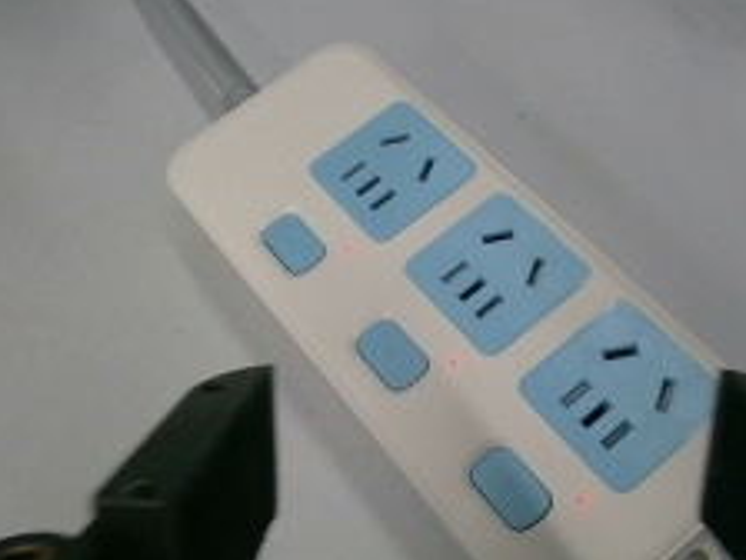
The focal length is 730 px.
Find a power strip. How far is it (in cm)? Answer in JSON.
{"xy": [524, 381], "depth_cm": 16.5}
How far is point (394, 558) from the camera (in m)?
0.183
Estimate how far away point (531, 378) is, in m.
0.165
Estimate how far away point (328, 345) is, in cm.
17.6
